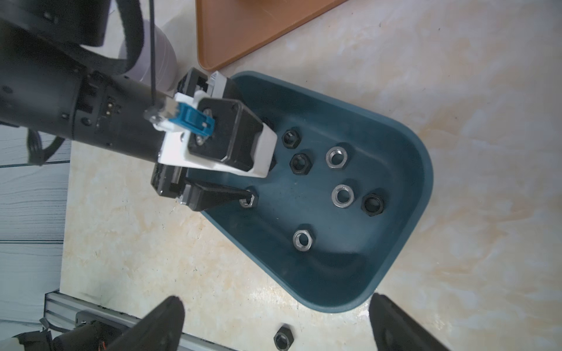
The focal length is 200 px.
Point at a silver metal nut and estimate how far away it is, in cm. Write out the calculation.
Pixel: (336, 150)
Edge pixels: (336, 146), (336, 168)
Size in pixels = 168 - 146 = 22 px
Physical size ≈ 2.4 cm
Depth = focal length × physical size / size in pixels = 200 × 2.4 / 22 = 21.8 cm
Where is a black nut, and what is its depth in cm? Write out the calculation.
Pixel: (301, 163)
Edge pixels: (289, 164), (311, 164)
Size in pixels = 311 - 289 = 22 px
Physical size ≈ 2.7 cm
Depth = focal length × physical size / size in pixels = 200 × 2.7 / 22 = 24.5 cm
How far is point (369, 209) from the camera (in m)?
0.21
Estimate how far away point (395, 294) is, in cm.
19.7
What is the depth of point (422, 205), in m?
0.14
